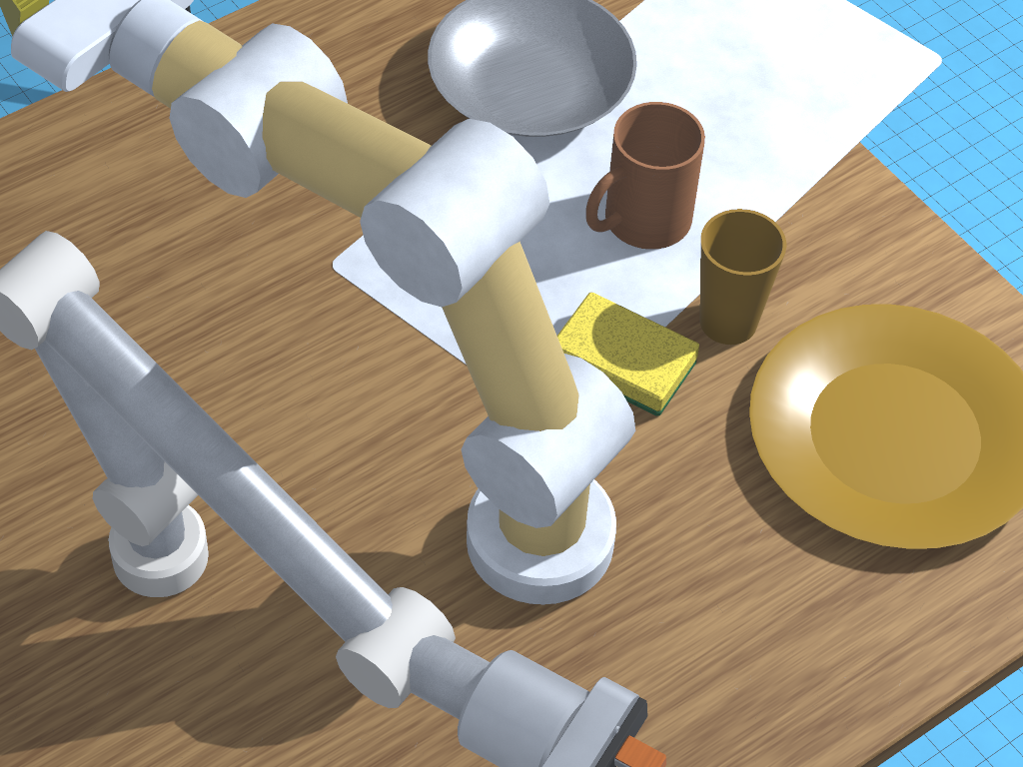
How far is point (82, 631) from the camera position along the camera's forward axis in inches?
63.48

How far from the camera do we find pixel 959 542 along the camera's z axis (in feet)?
5.456

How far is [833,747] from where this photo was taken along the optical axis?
157.8 cm

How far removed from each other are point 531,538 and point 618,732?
24.6 centimetres

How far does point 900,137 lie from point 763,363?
4.553 feet

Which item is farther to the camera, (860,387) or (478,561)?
(860,387)

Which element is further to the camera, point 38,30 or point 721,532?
point 721,532

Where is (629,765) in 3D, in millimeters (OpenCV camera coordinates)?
(75, 243, 1386)

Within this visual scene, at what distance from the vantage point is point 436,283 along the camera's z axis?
1.422 meters

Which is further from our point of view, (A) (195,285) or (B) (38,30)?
(A) (195,285)

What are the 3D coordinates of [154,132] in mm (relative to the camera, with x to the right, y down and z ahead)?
(-312, -220, 1907)

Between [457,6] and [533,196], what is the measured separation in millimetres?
574

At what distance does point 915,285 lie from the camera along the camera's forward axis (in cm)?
183.5

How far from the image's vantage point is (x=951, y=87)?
3.122 m

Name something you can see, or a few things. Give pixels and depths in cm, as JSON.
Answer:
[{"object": "plate", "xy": [893, 425], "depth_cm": 174.3}, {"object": "cup", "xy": [734, 291], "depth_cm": 172.2}]

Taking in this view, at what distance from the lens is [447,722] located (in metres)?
1.579

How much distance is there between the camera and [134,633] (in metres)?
1.613

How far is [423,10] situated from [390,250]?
62.9 cm
